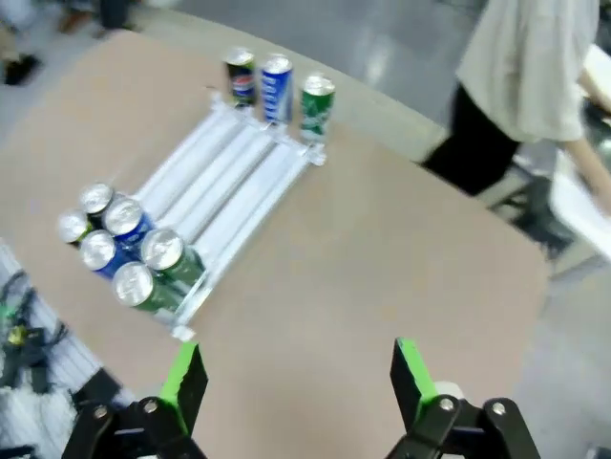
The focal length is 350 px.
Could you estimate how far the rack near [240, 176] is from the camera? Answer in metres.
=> I'd estimate 0.571 metres.
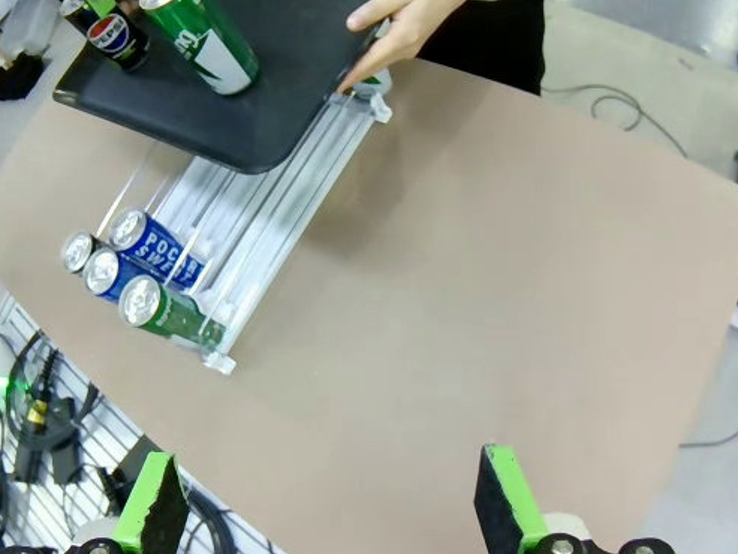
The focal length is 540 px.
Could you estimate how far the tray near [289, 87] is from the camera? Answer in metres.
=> I'd estimate 0.486 metres.
